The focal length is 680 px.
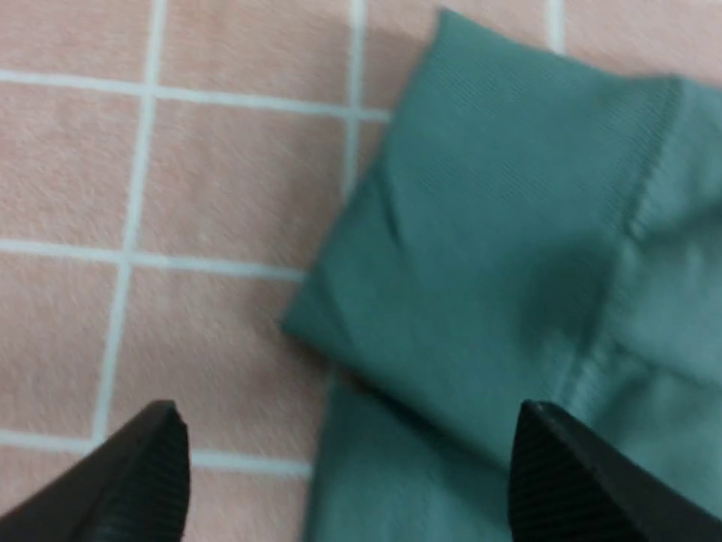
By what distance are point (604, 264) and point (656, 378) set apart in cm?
2.5

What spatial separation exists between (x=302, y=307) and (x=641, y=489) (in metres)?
0.07

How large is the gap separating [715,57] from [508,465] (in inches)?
4.08

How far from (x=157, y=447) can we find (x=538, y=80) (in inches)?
4.34

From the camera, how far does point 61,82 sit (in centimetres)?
15.3

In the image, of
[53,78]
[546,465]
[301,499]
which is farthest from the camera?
[53,78]

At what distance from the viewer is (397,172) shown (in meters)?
0.14

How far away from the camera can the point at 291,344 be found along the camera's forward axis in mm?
140

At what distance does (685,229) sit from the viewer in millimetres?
145

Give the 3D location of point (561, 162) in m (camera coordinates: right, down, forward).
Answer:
(0.042, -0.023, 0.146)

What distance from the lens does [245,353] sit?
139 millimetres

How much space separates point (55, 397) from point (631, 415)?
11.5 cm

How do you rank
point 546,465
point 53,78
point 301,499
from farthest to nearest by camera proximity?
point 53,78
point 301,499
point 546,465

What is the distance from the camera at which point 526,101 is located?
15.0 cm

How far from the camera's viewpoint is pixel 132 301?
14.1 centimetres

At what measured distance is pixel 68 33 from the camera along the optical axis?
6.12 inches

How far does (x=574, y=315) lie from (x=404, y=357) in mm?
36

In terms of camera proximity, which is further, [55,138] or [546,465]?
[55,138]

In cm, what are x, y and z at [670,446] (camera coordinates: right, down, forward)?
(6.1, 3.4, 13.5)

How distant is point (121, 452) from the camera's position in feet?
0.31

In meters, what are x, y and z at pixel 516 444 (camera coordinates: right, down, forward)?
(0.027, 0.030, 0.118)

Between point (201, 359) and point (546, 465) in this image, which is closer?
point (546, 465)
